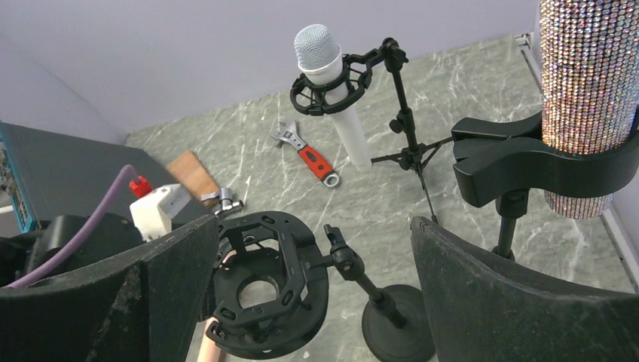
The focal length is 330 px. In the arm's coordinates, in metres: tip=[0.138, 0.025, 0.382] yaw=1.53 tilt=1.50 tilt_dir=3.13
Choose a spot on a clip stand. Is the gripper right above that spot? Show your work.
Clip stand: at (527, 162)
Spot straight below the gripper: (419, 347)
Gap right in the picture ≈ 0.111 m
Gap up in the picture ≈ 0.051 m
Picture right, in the arm's axes = (cos(yaw), sin(yaw)) = (cos(1.53), sin(1.53)) = (0.041, 0.999)
Picture up, in the arm's axes = (-sin(yaw), cos(yaw)) = (-0.999, 0.041)
Move = gap right × picture right + gap up × picture up = 0.111 × (0.041, 0.999) + 0.051 × (-0.999, 0.041) = (-0.046, 0.113) m
Goal = tip + move = (0.138, 0.025) + (-0.046, 0.113) = (0.092, 0.138) m
Length of the move = √((-0.046)² + 0.113²) = 0.122 m
Lined up (within 0.02 m)? 0.122 ≥ 0.02, so no
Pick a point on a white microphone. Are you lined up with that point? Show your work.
White microphone: at (318, 50)
Spot straight below the gripper: (419, 347)
Gap right in the picture ≈ -0.025 m
Gap up in the picture ≈ 0.231 m
Picture right, in the arm's axes = (cos(yaw), sin(yaw)) = (cos(1.53), sin(1.53)) = (0.041, 0.999)
Picture up, in the arm's axes = (-sin(yaw), cos(yaw)) = (-0.999, 0.041)
Move = gap right × picture right + gap up × picture up = -0.025 × (0.041, 0.999) + 0.231 × (-0.999, 0.041) = (-0.232, -0.016) m
Goal = tip + move = (0.138, 0.025) + (-0.232, -0.016) = (-0.094, 0.009) m
Length of the move = √((-0.232)² + (-0.016)²) = 0.233 m
Lined up (within 0.02 m)? 0.233 ≥ 0.02, so no
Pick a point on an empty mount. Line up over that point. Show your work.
Empty mount: at (264, 286)
Spot straight below the gripper: (419, 347)
Gap right in the picture ≈ -0.095 m
Gap up in the picture ≈ 0.015 m
Picture right, in the arm's axes = (cos(yaw), sin(yaw)) = (cos(1.53), sin(1.53)) = (0.041, 0.999)
Picture up, in the arm's axes = (-sin(yaw), cos(yaw)) = (-0.999, 0.041)
Move = gap right × picture right + gap up × picture up = -0.095 × (0.041, 0.999) + 0.015 × (-0.999, 0.041) = (-0.019, -0.094) m
Goal = tip + move = (0.138, 0.025) + (-0.019, -0.094) = (0.119, -0.069) m
Length of the move = √((-0.019)² + (-0.094)²) = 0.096 m
Lined up before moving (within 0.02 m)? 0.096 ≥ 0.02, so no
